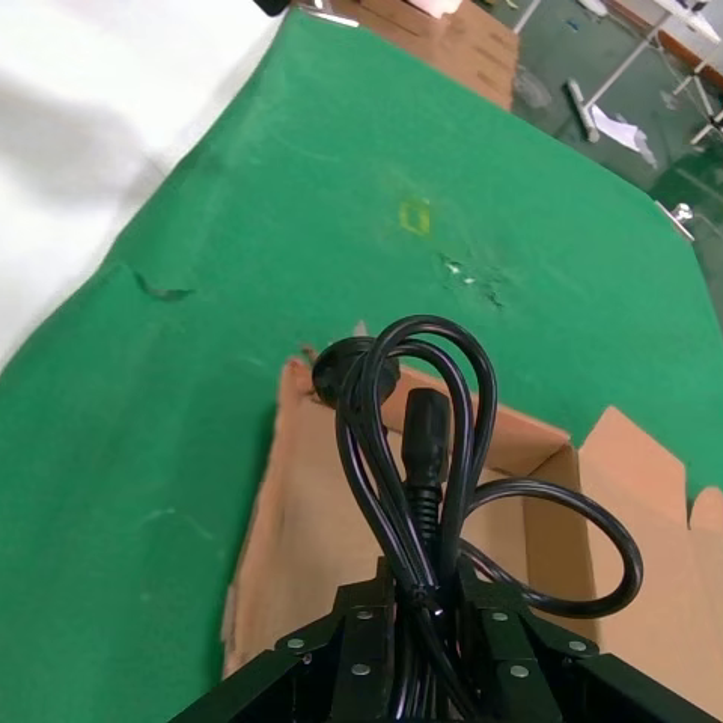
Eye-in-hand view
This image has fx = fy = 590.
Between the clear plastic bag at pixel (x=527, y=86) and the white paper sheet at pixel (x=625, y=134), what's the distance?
700 mm.
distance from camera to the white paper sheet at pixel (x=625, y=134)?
3317 mm.
